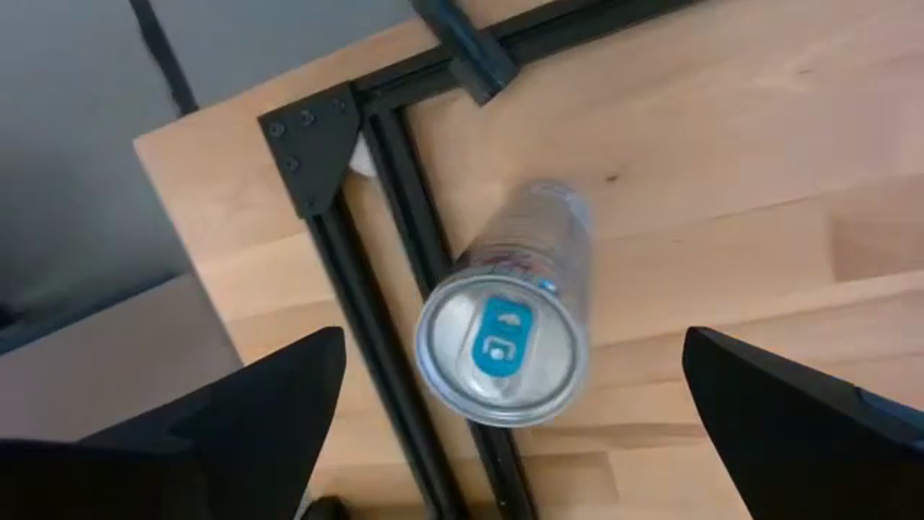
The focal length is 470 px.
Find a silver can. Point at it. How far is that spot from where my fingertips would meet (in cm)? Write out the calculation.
Where the fingertips would meet: at (509, 346), depth ≈ 11.0 cm
Silver can: at (501, 327), depth ≈ 13.6 cm
Forward = object depth - fingertip depth = 13.6 - 11.0 = 2.6 cm
Right of the fingertips ≈ 0.0 cm
Down from the fingertips ≈ -0.1 cm
Total distance = √(forward² + right² + down²) = √(2.6² + 0.0² + (-0.1)²) = 2.6 cm
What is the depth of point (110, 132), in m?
1.18
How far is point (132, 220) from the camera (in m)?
1.29
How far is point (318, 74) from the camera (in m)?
0.26
